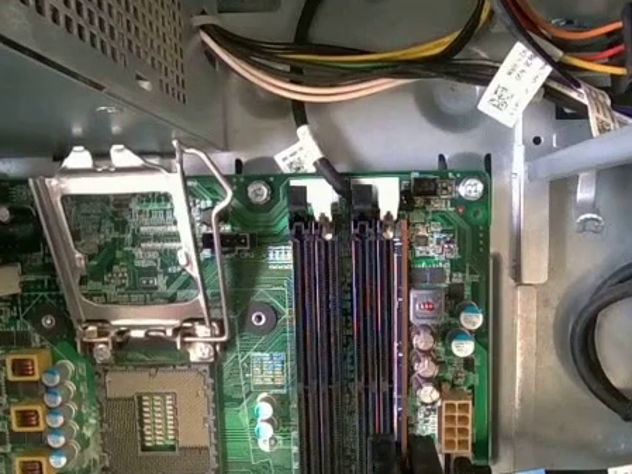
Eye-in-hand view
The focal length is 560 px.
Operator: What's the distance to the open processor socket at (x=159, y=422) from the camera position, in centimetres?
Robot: Around 20.0 centimetres.
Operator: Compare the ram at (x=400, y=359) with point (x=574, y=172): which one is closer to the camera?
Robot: point (x=574, y=172)
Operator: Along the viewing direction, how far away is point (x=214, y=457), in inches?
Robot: 7.7 inches from the camera.
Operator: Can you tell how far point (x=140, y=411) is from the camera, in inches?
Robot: 7.9 inches.
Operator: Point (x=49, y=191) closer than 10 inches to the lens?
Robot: yes
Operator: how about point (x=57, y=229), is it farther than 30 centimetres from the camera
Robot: no
